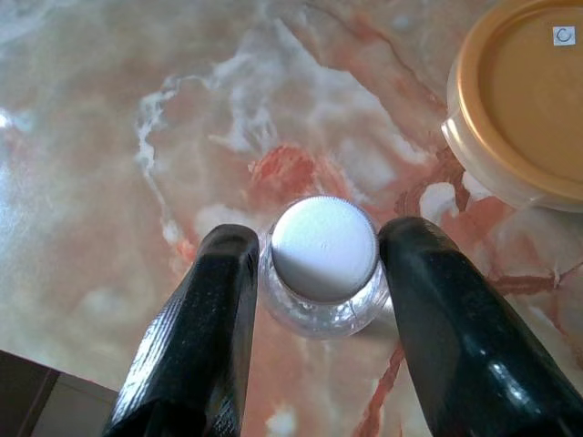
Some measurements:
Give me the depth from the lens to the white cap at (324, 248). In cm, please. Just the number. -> 10
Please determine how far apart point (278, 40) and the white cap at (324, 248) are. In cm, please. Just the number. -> 23
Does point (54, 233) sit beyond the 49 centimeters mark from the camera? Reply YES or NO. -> NO.
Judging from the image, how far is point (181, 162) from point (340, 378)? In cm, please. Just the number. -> 17
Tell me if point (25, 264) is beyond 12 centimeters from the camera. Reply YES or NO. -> YES.
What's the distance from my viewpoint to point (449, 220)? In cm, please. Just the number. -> 23
